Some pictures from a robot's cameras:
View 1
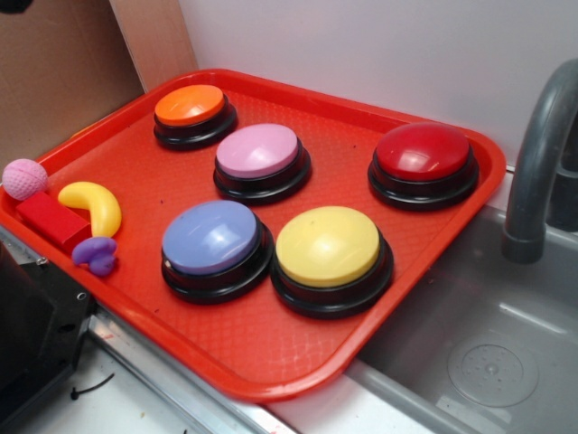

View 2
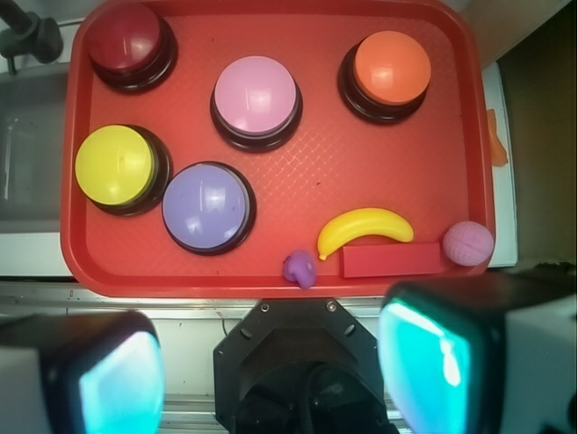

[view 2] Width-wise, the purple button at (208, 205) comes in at 7 centimeters.
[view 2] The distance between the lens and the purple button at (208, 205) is 24 centimeters.
